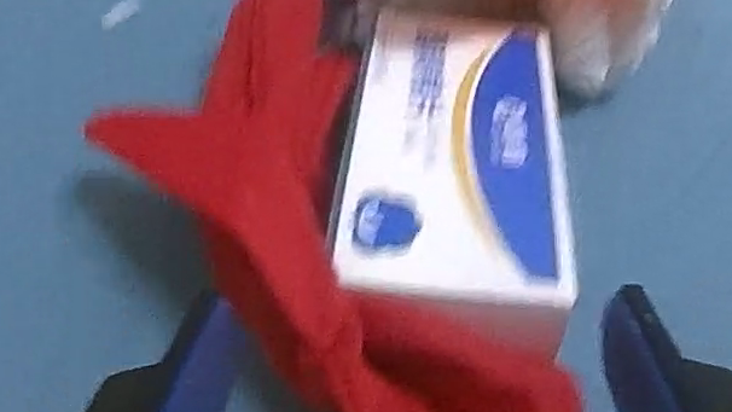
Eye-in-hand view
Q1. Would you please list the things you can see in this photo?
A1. I can see a white box with blue and gold markings, a red cloth, a blue surface, the gripper's two fingers, and a pale, blurry object at the top edge.

Q2. Work out how far the red cloth at (372, 337) is from the camera's viewpoint.
A2. 0.146 metres

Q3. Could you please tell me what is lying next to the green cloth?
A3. The cloth is actually red; a box is next to it.

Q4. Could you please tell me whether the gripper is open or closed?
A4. It is open.

Q5. The white-and-blue box at (463, 180) less wide than 0.03 metres? Return a boolean.
A5. false

